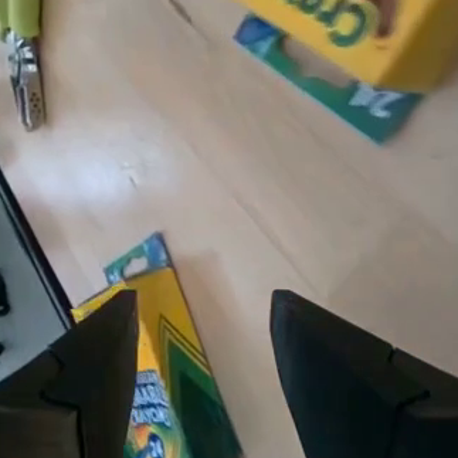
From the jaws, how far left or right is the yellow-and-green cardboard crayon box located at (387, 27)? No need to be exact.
Right by 4 centimeters.

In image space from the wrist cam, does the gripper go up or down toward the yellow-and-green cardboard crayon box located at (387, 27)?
Up.

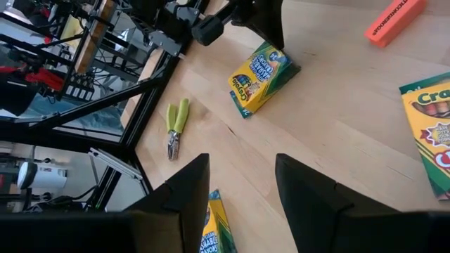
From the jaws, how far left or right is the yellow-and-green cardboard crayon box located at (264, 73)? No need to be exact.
Right by 5 centimeters.

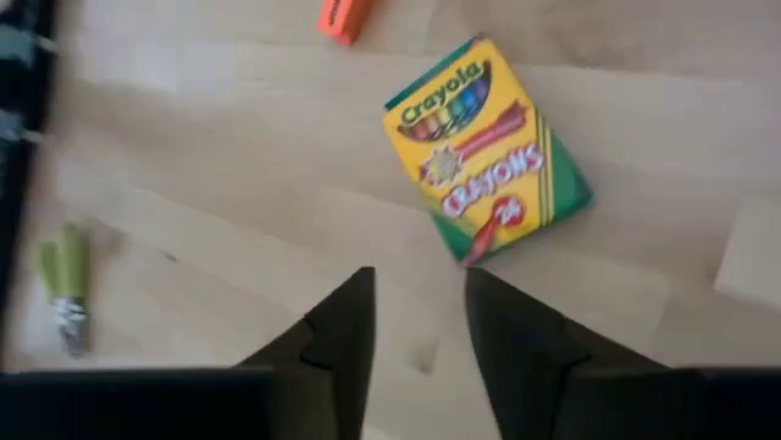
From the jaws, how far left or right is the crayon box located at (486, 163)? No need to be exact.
Right by 4 centimeters.

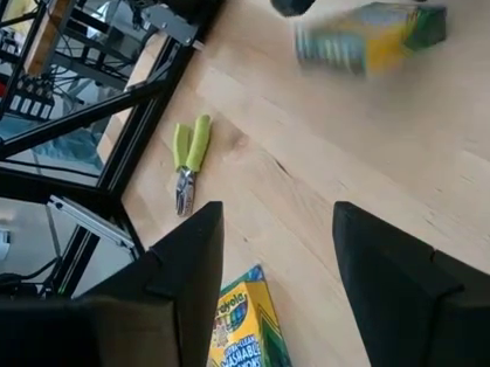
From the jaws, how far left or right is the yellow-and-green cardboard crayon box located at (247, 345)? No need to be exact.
Left by 1 centimeter.

